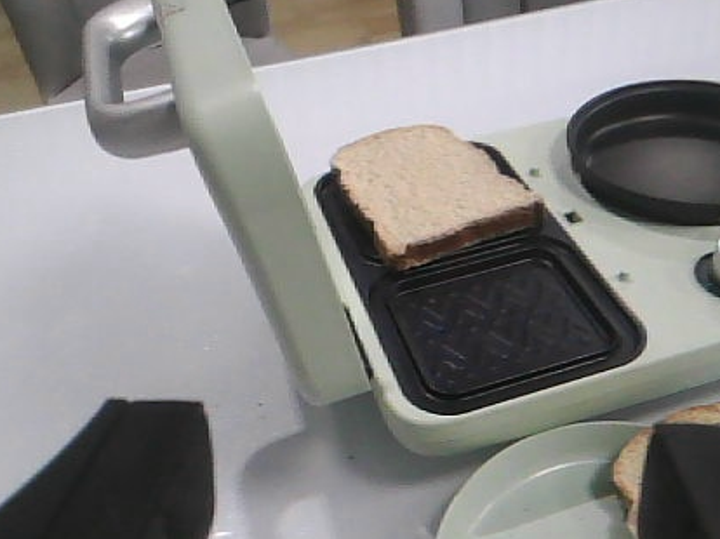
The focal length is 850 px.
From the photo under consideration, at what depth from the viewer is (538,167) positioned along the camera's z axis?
587 millimetres

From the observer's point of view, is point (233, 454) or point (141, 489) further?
point (233, 454)

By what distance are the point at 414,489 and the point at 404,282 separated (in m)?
0.121

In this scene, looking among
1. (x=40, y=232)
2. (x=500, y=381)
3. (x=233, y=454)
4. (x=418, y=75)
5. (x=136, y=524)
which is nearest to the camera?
(x=136, y=524)

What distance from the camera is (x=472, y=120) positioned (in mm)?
770

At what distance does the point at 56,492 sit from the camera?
0.091m

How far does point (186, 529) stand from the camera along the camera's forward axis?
0.100 metres

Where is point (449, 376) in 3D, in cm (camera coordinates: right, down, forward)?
(4.7, 5.6, 44.5)

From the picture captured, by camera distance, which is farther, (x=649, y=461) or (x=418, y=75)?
(x=418, y=75)

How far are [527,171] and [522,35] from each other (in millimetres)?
372

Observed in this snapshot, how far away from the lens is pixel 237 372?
54.6 cm

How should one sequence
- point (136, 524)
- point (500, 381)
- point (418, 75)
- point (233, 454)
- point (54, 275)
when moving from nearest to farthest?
1. point (136, 524)
2. point (500, 381)
3. point (233, 454)
4. point (54, 275)
5. point (418, 75)

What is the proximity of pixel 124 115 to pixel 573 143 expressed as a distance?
1.070ft

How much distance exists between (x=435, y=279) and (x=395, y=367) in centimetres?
8.0

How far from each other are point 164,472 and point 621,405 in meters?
0.396

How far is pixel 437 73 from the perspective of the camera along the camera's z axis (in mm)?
848

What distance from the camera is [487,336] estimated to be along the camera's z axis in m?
0.467

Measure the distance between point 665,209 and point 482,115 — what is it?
0.959 feet

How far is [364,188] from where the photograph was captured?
55.9 cm

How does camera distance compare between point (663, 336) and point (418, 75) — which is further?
point (418, 75)

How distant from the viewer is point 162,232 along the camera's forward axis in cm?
68.1

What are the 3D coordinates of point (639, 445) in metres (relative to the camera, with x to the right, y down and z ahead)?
(0.141, 0.090, 0.424)

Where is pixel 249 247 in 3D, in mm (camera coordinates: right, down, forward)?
(-42, -8, 327)
